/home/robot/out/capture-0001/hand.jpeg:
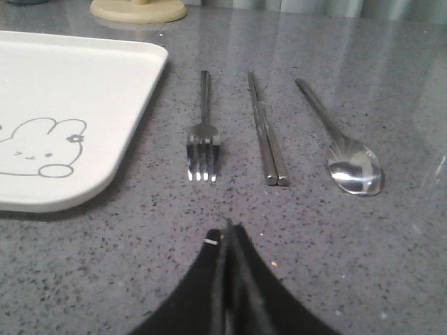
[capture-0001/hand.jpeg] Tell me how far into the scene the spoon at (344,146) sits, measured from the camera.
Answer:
around 26.5 cm
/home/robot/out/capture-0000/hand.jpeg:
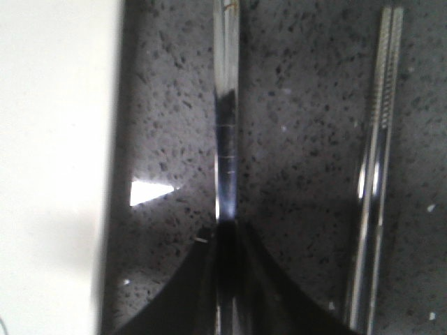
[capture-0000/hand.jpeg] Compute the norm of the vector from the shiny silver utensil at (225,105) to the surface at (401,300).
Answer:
around 10.0 cm
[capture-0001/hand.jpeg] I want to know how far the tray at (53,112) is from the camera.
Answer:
around 27.6 cm
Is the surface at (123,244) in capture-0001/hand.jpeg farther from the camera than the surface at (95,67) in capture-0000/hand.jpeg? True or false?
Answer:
true
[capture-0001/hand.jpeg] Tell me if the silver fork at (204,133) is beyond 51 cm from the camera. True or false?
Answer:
false
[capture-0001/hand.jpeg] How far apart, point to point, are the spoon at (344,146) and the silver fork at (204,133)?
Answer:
around 10.8 cm
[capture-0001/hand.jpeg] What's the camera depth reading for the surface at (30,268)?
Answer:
around 16.4 cm
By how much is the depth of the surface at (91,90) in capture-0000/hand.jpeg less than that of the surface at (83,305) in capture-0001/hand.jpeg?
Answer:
2.9 cm
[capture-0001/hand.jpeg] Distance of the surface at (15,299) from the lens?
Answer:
around 15.1 cm
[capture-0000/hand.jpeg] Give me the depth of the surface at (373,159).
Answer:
around 12.6 cm
